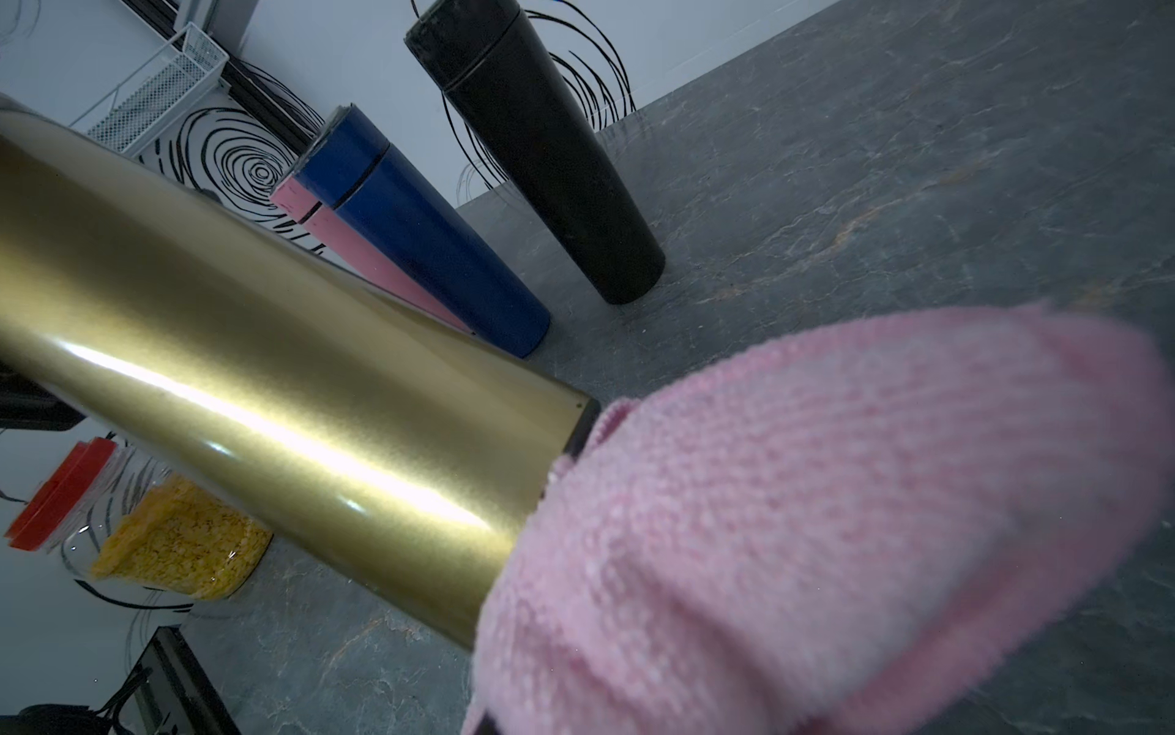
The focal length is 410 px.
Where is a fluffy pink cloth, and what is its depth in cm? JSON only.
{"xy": [801, 491], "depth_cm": 4.6}
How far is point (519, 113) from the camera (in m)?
0.244
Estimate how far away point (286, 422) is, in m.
0.085
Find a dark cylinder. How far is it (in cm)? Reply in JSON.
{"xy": [475, 44], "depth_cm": 21.9}
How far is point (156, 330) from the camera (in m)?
0.090
